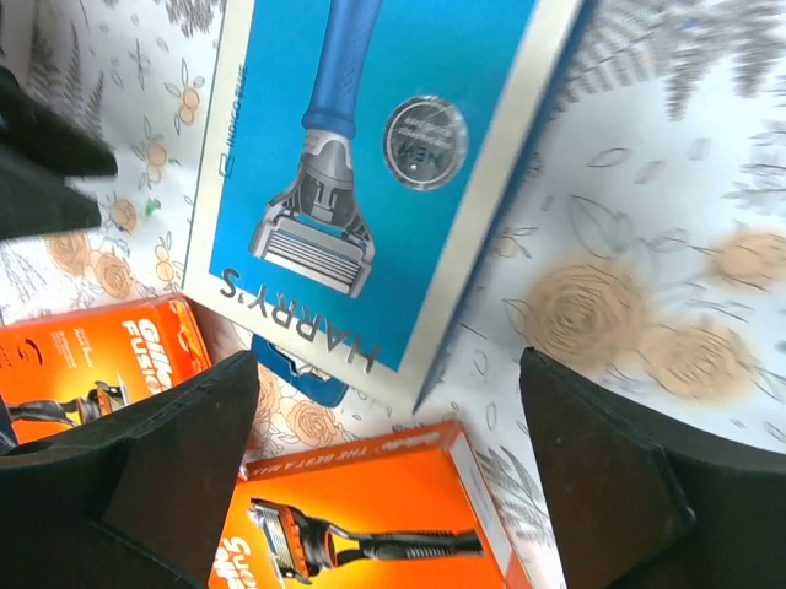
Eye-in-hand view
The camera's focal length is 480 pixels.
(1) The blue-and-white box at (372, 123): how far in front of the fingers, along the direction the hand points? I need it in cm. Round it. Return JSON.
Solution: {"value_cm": 6}
